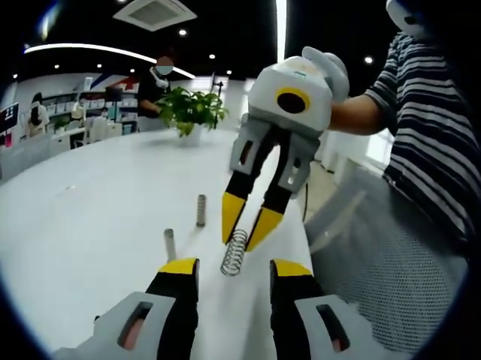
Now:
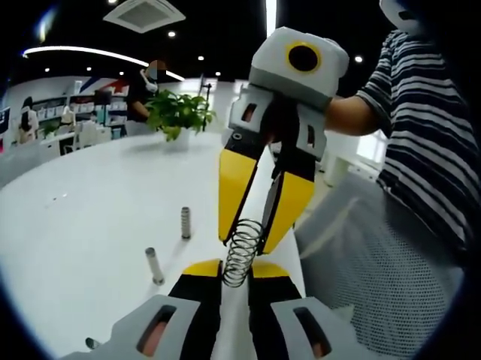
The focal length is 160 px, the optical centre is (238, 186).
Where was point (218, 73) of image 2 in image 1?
[229, 72]
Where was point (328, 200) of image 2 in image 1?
[336, 195]
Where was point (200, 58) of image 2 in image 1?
[211, 56]
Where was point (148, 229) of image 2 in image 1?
[162, 217]
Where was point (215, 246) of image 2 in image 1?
hidden
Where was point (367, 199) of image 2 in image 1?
[373, 193]
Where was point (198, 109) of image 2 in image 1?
[211, 106]
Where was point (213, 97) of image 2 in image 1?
[225, 95]
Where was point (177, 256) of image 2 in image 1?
[191, 242]
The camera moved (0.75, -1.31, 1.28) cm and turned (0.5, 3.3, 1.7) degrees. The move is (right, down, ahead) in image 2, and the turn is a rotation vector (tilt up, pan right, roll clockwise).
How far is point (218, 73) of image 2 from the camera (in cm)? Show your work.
In image 1: (229, 72)
Lens distortion: too large to triangulate
Depth ≈ 383.4 cm
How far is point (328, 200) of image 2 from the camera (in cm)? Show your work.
In image 1: (336, 195)
Lens distortion: too large to triangulate
Depth ≈ 26.4 cm
